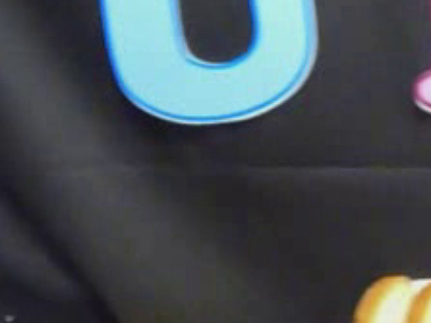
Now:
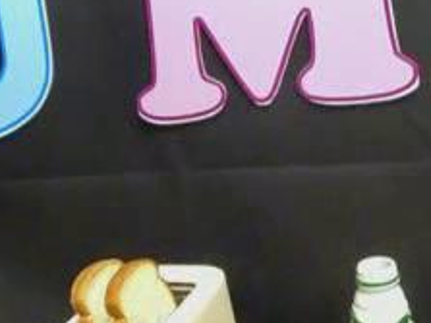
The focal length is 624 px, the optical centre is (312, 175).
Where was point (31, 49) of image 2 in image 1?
[291, 20]
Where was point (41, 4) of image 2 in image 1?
out of view
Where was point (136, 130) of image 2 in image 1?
[410, 119]
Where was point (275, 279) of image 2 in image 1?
out of view
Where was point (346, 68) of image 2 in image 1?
out of view
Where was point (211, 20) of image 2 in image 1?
out of view
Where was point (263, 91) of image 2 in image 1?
out of view
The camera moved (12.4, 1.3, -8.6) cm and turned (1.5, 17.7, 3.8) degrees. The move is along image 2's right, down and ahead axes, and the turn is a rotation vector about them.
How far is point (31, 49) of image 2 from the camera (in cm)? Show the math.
Same point in image 1: (291, 20)
Lens distortion: too large to triangulate
Estimated depth ~ 73.8 cm
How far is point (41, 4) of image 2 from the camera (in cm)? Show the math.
Same point in image 1: out of view, so can't triangulate
Estimated depth ~ 72.7 cm
